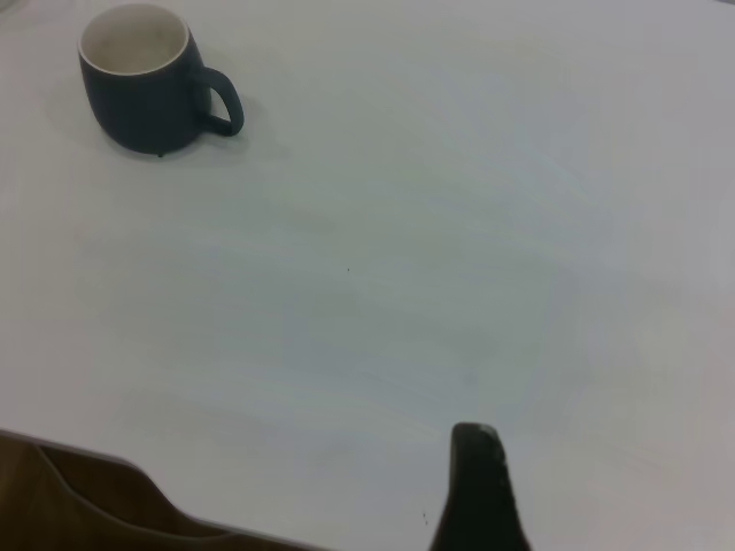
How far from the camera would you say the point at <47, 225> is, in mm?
545 mm from the camera.

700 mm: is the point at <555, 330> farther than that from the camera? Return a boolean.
False

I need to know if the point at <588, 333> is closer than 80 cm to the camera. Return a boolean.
True

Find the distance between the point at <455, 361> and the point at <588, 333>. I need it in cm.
I get 10.0 cm.

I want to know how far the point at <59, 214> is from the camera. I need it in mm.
Around 550 mm.

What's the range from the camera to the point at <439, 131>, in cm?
60.0 cm or so.

